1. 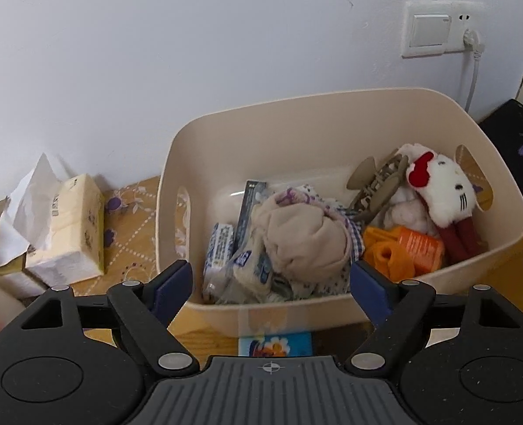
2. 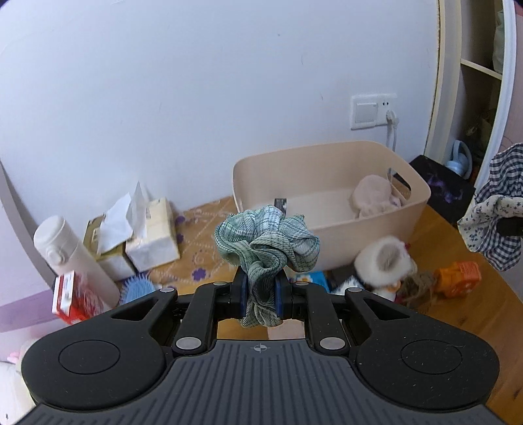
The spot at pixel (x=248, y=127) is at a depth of 46 cm.
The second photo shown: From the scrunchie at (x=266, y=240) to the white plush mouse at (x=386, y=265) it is 20 cm.
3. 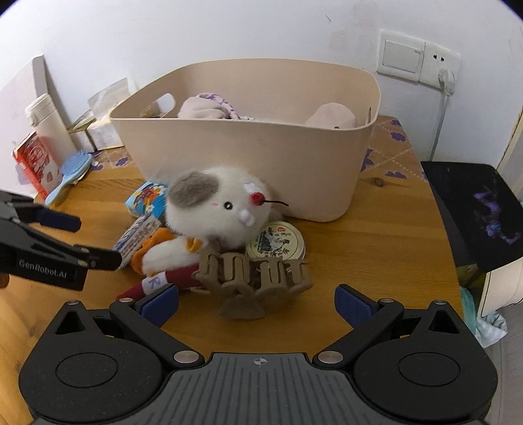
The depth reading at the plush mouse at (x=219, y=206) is 17 cm.
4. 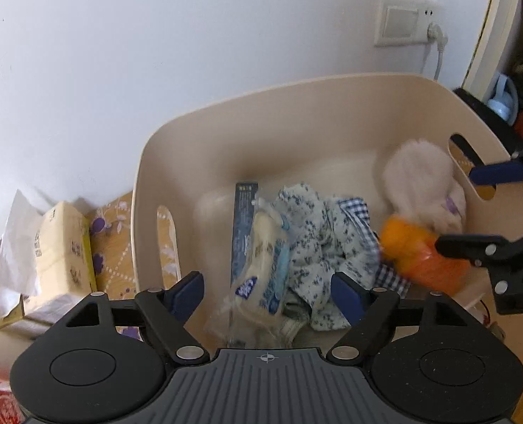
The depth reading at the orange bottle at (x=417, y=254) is 18 cm.
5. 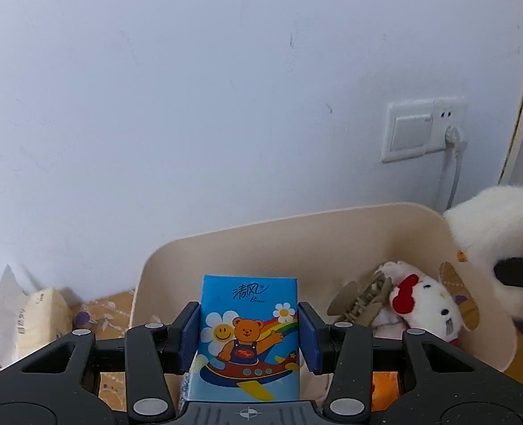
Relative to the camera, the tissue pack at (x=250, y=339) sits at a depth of 13 cm.
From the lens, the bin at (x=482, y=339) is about 24 cm away.
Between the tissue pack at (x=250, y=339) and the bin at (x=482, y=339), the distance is 24 cm.
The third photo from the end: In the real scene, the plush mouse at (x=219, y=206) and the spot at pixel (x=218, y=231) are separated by 2 cm, point to point.
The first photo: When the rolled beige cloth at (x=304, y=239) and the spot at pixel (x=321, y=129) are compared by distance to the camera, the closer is the rolled beige cloth at (x=304, y=239).
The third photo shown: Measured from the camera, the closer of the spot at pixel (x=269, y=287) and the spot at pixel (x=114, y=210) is the spot at pixel (x=269, y=287).
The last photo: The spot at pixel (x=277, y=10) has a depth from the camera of 28 cm.
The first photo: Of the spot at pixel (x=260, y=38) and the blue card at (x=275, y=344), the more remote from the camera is the spot at pixel (x=260, y=38).
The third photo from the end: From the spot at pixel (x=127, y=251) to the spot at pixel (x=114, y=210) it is 13 cm.
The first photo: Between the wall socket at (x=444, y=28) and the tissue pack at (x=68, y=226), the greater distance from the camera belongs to the wall socket.
